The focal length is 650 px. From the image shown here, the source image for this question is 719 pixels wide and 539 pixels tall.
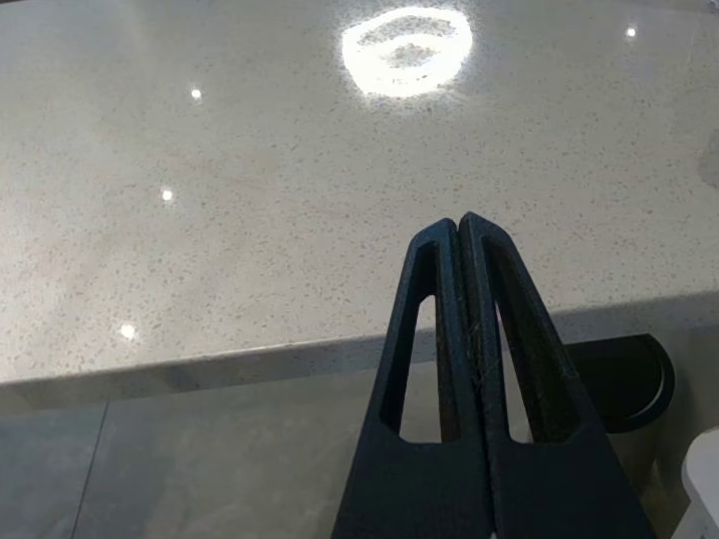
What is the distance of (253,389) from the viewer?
1377 mm

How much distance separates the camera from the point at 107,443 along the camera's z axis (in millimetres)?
1358

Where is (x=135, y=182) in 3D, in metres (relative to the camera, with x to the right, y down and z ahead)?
(-0.187, -0.073, 0.556)

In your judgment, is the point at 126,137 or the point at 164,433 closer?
the point at 126,137

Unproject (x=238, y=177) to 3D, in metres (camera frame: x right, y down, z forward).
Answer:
(-0.098, -0.075, 0.537)

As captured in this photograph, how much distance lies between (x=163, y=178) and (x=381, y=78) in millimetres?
215

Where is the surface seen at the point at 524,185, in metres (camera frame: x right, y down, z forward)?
(0.124, -0.063, 0.473)

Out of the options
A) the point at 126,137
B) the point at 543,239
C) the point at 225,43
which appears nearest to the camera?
the point at 543,239

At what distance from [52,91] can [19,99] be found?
0.034m

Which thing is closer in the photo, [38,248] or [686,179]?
[686,179]

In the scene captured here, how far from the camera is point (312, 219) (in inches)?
19.23

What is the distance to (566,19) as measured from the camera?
2.001ft

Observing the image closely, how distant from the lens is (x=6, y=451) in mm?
1387

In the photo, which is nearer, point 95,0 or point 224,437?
point 95,0

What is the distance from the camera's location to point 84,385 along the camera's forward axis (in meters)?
0.436

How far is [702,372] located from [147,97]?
0.791 metres

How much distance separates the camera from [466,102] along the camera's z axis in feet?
1.803

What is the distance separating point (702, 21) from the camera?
0.570 metres

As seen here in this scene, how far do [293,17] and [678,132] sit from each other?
16.54 inches

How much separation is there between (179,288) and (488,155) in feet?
0.833

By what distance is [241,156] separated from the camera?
554 mm

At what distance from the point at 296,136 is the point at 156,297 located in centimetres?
18.8

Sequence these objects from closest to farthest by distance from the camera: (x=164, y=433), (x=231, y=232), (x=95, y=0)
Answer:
(x=231, y=232) < (x=95, y=0) < (x=164, y=433)
